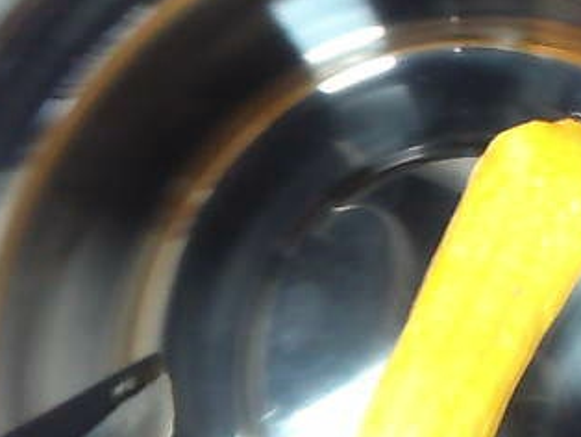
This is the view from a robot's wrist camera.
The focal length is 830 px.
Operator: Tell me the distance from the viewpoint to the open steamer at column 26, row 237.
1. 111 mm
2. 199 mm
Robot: 2. 199 mm
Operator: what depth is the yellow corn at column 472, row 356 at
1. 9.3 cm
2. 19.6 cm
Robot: 2. 19.6 cm
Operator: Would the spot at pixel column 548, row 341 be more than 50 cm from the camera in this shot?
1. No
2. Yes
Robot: 1. No
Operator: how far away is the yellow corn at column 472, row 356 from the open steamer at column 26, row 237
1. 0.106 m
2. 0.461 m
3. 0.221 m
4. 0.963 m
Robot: 1. 0.106 m
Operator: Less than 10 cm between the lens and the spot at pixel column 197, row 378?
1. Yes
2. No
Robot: 2. No
